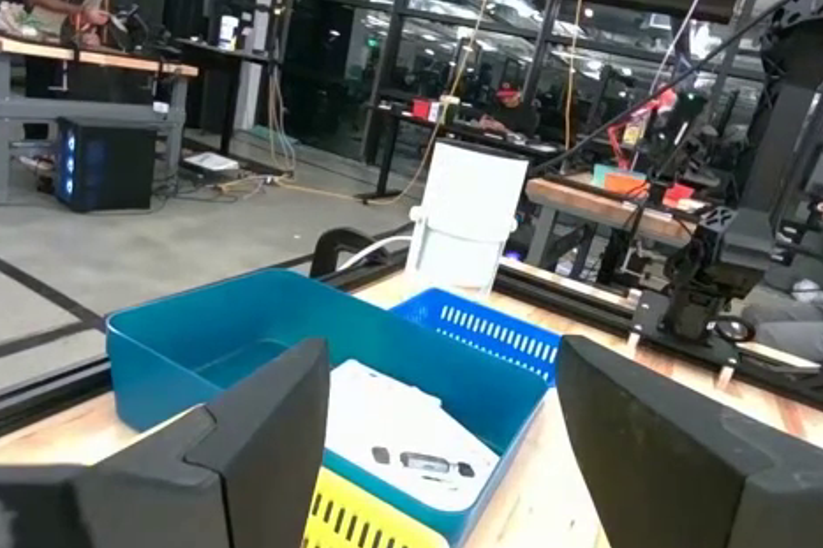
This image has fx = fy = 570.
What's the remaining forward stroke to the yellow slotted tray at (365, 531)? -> Still 114 mm.
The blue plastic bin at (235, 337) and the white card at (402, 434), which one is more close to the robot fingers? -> My pick is the white card.
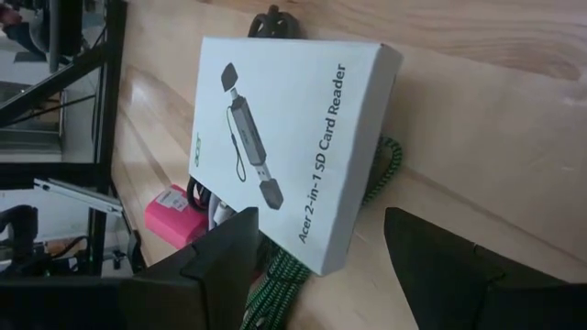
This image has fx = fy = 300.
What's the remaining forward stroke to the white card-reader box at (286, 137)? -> Still 22 mm.
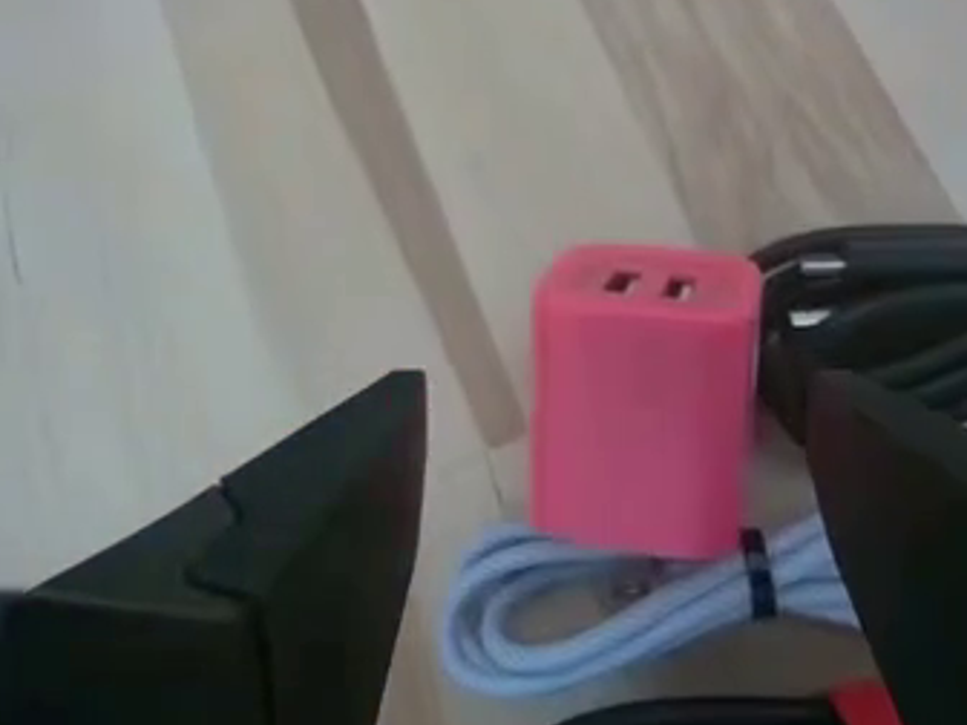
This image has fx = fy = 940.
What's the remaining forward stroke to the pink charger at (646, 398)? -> Still 21 mm.
